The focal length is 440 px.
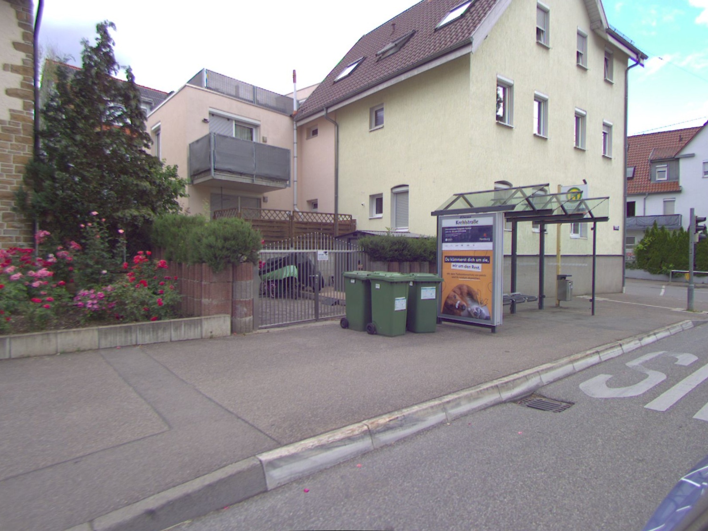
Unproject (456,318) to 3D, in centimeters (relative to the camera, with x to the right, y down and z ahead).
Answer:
(204, 102, 882)

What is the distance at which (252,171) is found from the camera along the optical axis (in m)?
14.9

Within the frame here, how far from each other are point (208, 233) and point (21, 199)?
5019 millimetres

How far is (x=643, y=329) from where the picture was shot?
8833 millimetres

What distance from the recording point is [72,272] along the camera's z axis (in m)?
7.73

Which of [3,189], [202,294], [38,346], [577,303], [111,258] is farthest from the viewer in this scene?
[577,303]

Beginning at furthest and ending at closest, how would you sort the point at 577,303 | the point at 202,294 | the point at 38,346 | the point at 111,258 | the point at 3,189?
the point at 577,303 → the point at 3,189 → the point at 111,258 → the point at 202,294 → the point at 38,346

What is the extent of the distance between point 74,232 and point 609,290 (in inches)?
735

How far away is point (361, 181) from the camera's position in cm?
1628

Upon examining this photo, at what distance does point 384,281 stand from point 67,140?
718 centimetres

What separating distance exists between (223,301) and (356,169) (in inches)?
402

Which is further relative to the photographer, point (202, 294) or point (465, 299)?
point (465, 299)

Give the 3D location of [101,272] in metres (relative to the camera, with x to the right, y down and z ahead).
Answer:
(-5.48, 0.15, 9.39)

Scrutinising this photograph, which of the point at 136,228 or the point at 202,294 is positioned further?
the point at 136,228

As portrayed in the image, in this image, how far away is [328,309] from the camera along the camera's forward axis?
9.66 m

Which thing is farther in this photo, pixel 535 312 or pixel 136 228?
pixel 535 312

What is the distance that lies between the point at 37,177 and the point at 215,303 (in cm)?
582

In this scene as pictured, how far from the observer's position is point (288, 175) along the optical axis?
1614 centimetres

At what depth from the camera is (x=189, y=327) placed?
6894 mm

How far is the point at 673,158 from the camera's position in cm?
3730

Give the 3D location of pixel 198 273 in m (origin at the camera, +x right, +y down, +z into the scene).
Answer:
(-2.71, 0.14, 7.57)

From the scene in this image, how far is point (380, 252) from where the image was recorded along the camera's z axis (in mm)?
10023

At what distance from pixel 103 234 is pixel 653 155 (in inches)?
1704
